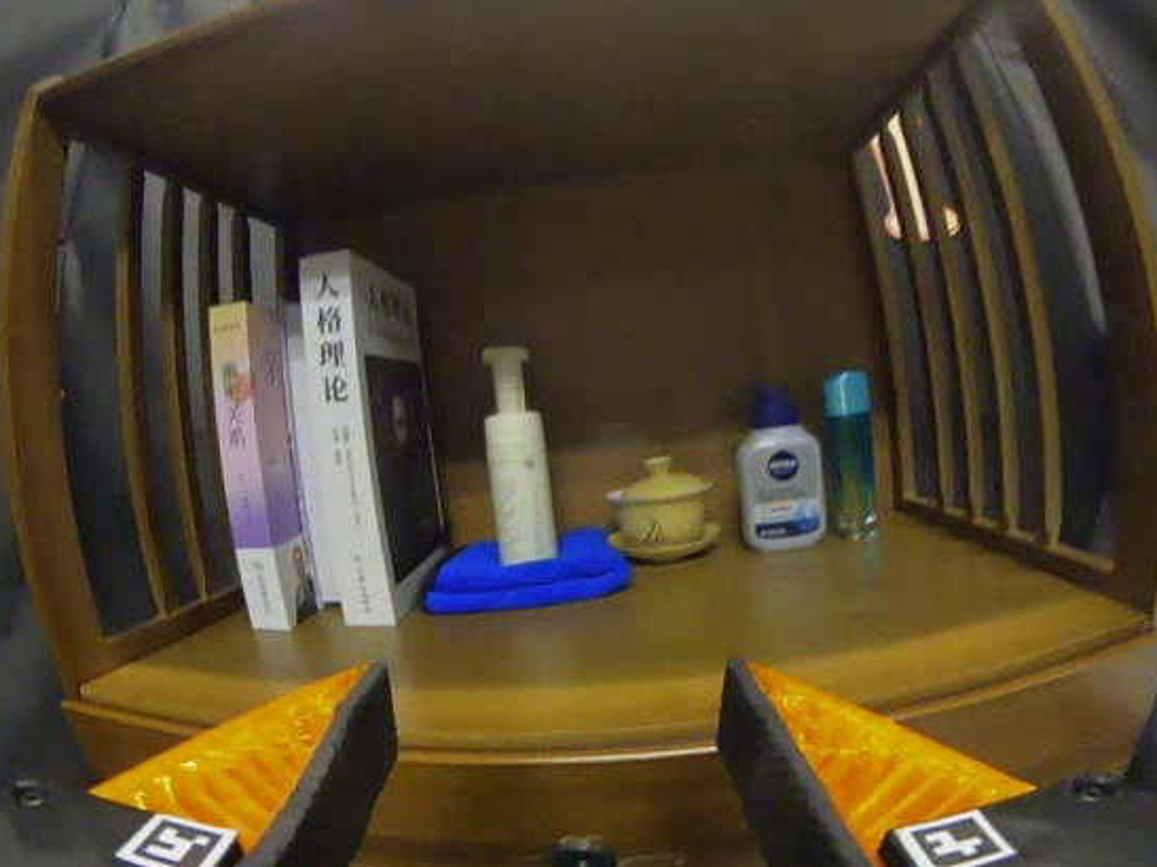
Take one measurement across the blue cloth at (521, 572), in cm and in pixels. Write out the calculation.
Real span ≈ 12.8 cm
Opposite edges: (429, 585), (624, 558)
Apparent span = √((624 - 429)² + (585 - 558)²) = 197 px
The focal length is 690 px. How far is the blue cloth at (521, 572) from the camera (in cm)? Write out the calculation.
Depth = focal length × real span / apparent span = 690 × 12.8 / 197 = 44.8 cm
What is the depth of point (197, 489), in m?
0.425
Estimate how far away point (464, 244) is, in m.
0.602
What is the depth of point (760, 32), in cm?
33.9
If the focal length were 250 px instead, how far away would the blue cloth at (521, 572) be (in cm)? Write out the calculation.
Depth = focal length × real span / apparent span = 250 × 12.8 / 197 = 16.2 cm
